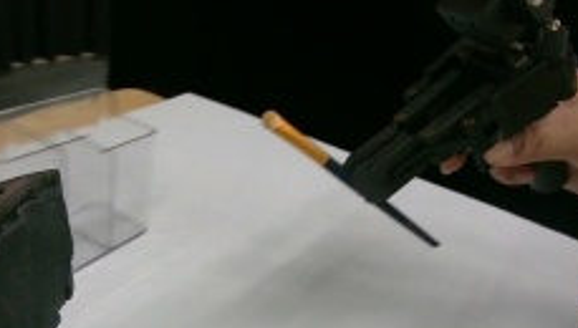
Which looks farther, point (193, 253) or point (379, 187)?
point (193, 253)

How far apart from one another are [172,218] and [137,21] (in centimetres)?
124.2

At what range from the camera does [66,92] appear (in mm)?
2306

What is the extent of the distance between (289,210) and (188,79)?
3.984 feet

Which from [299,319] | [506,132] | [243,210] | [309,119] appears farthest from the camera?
[309,119]

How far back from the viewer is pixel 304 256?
44.1cm

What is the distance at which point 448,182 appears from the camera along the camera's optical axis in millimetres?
1320

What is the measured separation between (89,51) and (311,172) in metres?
2.43

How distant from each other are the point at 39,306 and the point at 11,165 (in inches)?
9.82

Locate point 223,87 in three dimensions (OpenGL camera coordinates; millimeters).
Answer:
(-192, 223, -1603)

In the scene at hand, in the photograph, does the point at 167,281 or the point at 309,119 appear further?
the point at 309,119

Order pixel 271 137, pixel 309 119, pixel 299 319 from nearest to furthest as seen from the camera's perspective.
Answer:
pixel 299 319 → pixel 271 137 → pixel 309 119

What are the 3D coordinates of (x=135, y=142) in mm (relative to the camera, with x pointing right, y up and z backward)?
(-107, 15, -381)

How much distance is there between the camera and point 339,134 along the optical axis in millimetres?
1443

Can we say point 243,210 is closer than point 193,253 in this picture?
No

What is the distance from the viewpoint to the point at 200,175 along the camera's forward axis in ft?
1.75

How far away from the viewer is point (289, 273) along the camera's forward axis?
0.42 m

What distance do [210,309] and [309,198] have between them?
193mm

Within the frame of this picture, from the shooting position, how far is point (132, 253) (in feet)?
1.33

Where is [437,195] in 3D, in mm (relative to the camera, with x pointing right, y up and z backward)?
(159, -34, -589)

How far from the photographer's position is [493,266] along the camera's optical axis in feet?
1.58

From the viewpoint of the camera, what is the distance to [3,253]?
71 mm

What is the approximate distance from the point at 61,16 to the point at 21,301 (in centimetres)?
270.7
